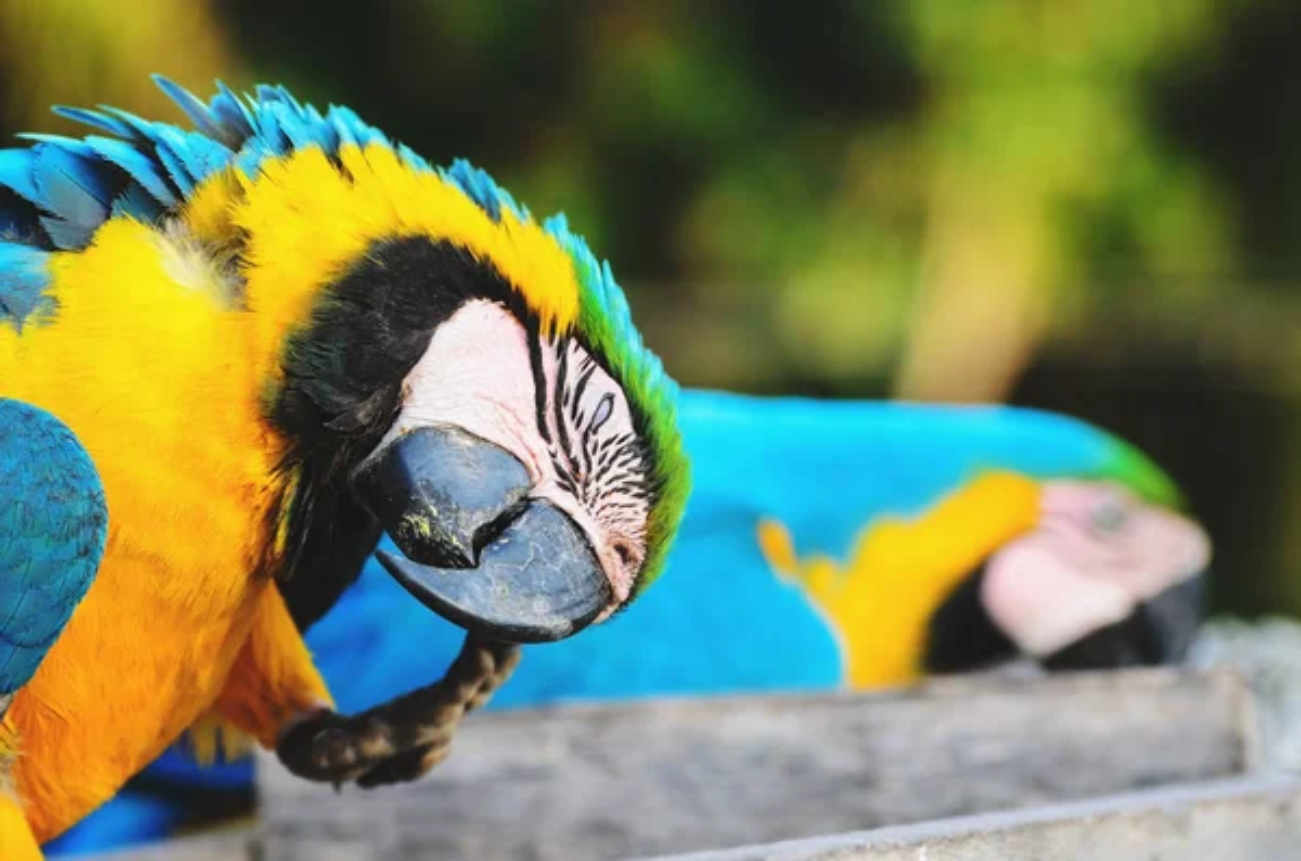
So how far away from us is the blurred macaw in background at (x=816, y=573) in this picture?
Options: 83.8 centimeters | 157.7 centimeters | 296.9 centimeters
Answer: 83.8 centimeters
